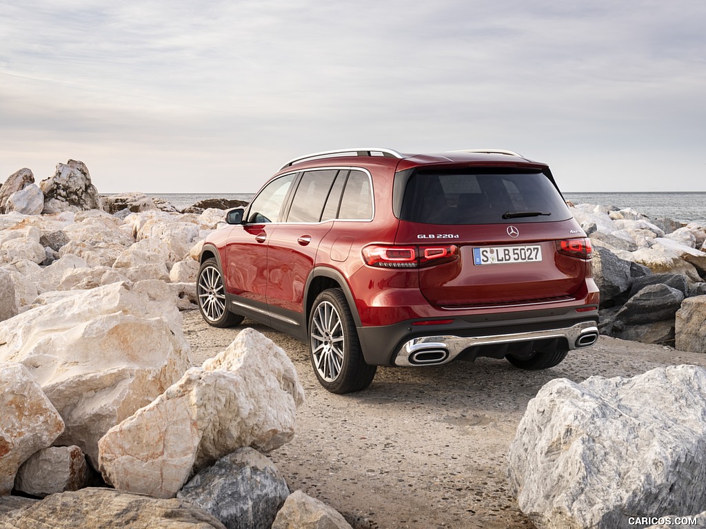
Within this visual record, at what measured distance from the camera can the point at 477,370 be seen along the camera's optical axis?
680 centimetres

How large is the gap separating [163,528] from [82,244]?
37.8 ft

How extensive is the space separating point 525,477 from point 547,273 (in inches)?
87.0

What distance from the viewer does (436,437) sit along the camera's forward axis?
4.94m

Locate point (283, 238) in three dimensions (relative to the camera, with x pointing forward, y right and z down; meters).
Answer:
(6.78, -0.65, -0.24)

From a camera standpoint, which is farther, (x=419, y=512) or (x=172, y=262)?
(x=172, y=262)

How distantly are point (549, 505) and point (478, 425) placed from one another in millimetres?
1882

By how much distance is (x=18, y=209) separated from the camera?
25.2 m

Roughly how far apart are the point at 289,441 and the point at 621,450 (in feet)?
5.81

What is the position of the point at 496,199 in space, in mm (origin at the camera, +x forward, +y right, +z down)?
(5547, 1092, -497)

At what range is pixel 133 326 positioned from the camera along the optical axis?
4.47m

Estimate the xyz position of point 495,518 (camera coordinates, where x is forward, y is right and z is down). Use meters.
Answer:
(3.72, 0.73, 1.30)

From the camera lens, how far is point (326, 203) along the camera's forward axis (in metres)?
6.36

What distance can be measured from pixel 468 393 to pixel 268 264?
2.31 meters

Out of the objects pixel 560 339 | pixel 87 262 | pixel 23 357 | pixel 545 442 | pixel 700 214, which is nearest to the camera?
pixel 545 442

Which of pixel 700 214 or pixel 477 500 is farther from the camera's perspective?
pixel 700 214

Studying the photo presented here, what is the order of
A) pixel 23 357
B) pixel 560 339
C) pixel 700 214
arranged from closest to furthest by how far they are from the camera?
pixel 23 357
pixel 560 339
pixel 700 214

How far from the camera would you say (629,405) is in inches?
145

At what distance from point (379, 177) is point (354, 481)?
2.48 m

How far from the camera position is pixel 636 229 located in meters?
17.3

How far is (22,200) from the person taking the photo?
25484mm

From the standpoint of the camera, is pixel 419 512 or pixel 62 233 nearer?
pixel 419 512

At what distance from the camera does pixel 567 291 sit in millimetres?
5668
